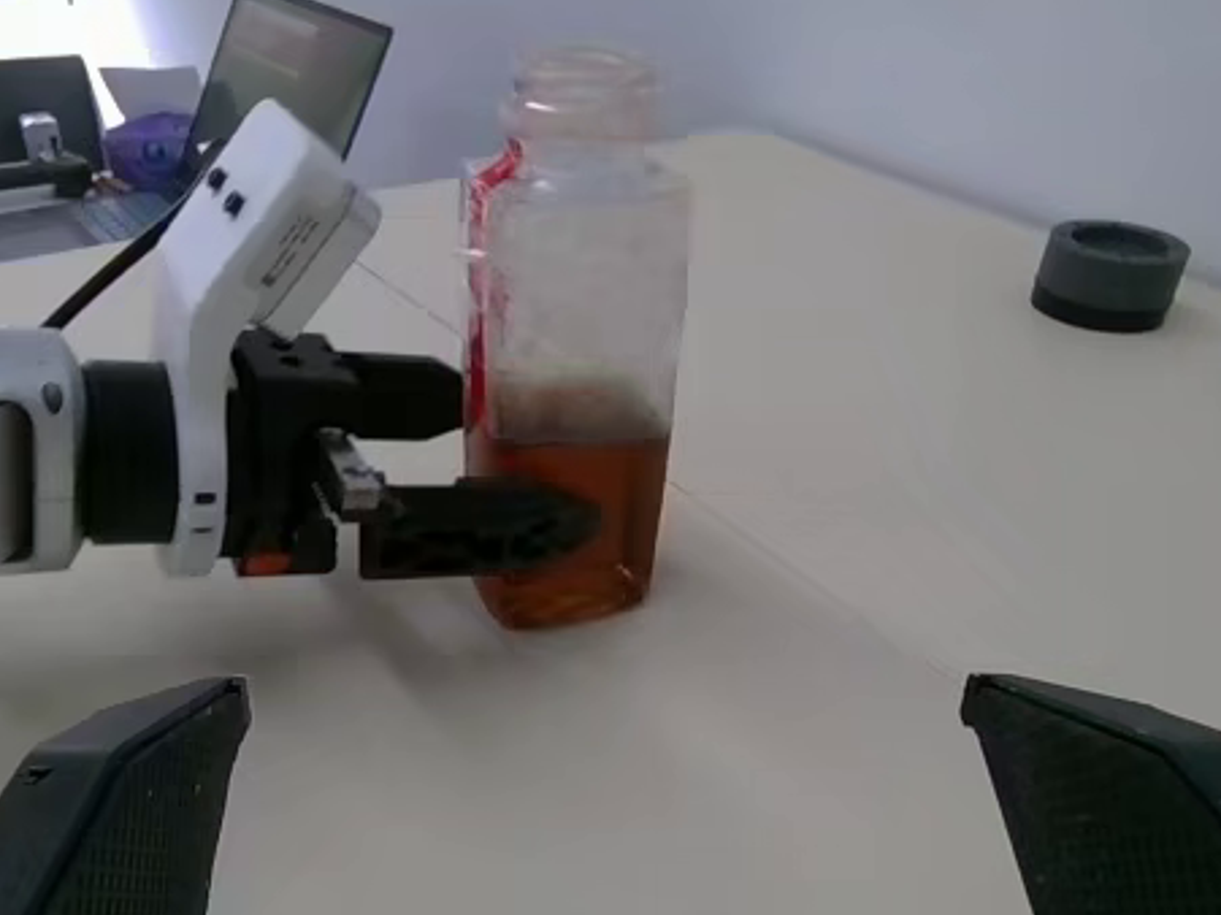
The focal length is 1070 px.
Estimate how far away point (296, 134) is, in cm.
24.6
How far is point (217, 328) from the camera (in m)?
0.249
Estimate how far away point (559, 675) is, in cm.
31.3
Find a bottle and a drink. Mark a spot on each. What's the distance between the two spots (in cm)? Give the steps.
Bottle: at (569, 369), depth ≈ 27.9 cm
Drink: at (621, 515), depth ≈ 31.1 cm
Offset in the image plane ≈ 3.9 cm
Depth offset = 31.1 - 27.9 = 3.2 cm
Total distance = sqrt(offset in the image plane^2 + depth offset^2) = sqrt(3.9^2 + 3.2^2) = 5.0 cm
